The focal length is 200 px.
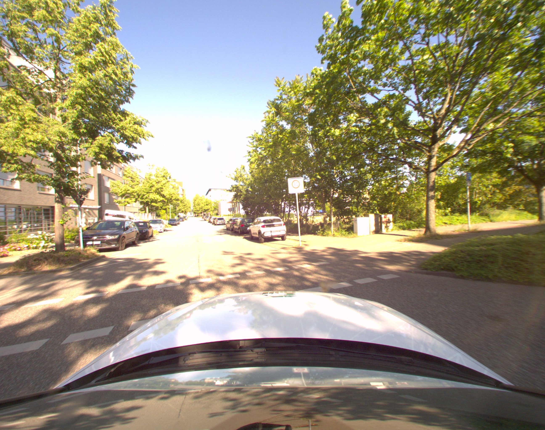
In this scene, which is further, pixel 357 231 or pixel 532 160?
pixel 532 160

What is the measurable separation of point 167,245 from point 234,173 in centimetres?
1716

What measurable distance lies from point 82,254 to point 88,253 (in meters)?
0.44

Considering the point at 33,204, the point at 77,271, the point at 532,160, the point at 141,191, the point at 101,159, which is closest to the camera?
the point at 77,271

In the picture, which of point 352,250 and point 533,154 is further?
point 533,154

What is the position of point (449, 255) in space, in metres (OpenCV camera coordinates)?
(4.32, 1.03, 5.09)

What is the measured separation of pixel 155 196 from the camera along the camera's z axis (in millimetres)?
19845

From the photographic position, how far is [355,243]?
29.0ft

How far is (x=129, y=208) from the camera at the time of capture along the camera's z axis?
46447 mm

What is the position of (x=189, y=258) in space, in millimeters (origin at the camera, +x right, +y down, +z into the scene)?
(-3333, 1714, 7879)

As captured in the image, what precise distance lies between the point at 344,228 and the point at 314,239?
218cm

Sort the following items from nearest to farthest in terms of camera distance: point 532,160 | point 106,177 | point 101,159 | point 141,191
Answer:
1. point 101,159
2. point 532,160
3. point 141,191
4. point 106,177

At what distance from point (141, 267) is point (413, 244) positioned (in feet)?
32.4

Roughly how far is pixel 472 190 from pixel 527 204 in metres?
6.44

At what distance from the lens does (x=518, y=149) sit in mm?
12609

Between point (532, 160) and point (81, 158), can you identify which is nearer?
point (81, 158)

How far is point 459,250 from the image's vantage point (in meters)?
5.15

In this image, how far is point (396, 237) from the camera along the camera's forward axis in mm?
9601

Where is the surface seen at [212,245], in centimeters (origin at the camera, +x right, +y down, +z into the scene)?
(-356, 177, 1143)

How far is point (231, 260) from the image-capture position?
23.7 ft

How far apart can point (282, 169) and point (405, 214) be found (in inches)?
372

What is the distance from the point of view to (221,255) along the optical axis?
8.25 m

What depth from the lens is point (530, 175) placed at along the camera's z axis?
14.4 meters
